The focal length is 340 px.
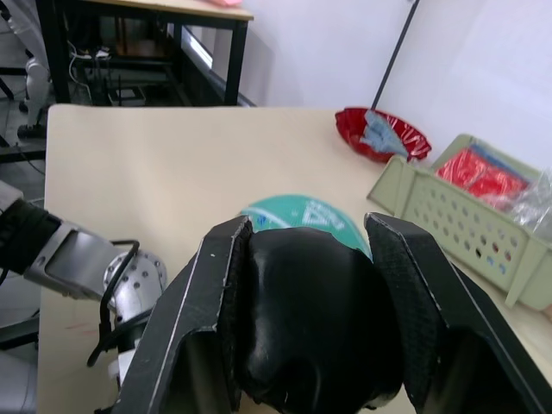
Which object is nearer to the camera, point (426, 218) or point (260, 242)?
point (260, 242)

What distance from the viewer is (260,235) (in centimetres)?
8.5

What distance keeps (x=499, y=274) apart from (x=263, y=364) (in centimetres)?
52.9

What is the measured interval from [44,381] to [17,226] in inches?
6.03

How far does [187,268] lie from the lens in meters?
0.069

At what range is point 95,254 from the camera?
322mm

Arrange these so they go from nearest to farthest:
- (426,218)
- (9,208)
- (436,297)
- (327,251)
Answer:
(436,297), (327,251), (9,208), (426,218)

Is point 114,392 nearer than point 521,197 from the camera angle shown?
Yes

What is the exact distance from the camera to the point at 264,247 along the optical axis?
8.0 cm

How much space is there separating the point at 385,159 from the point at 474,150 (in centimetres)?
17.0

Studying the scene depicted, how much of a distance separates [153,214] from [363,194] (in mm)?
383

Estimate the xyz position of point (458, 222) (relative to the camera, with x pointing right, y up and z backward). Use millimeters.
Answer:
(269, -28, -508)

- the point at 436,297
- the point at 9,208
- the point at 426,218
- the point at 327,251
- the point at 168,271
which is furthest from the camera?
the point at 426,218

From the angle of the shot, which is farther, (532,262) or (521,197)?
(521,197)

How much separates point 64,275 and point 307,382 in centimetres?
31.3

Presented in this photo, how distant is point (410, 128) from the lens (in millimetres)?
843

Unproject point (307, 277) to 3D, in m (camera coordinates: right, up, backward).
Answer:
(0.006, -0.016, -0.074)

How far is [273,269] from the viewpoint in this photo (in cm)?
7.4

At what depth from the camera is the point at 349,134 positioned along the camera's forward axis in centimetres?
77.2

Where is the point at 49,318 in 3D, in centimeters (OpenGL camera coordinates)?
(-25.4, -12.6, -36.5)

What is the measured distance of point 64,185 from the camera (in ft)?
1.705

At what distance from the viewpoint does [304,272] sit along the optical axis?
7.5 centimetres
